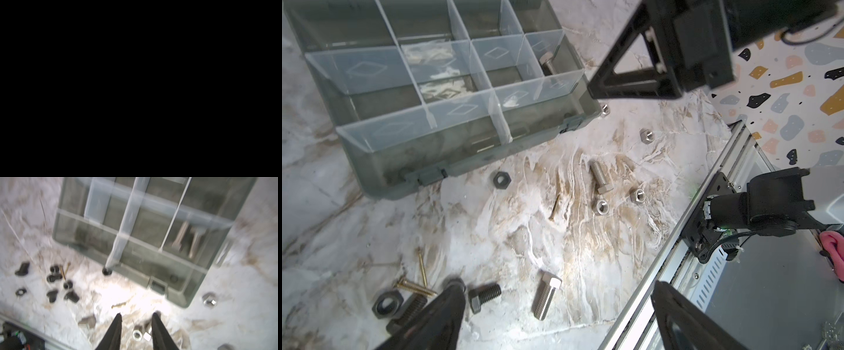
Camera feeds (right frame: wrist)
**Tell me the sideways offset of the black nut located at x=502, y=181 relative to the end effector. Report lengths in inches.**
3 in to the left.

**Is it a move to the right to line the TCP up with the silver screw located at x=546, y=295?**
No.

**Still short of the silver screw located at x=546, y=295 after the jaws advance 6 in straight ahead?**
No.

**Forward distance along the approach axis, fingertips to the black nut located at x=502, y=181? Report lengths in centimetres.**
About 19 cm.

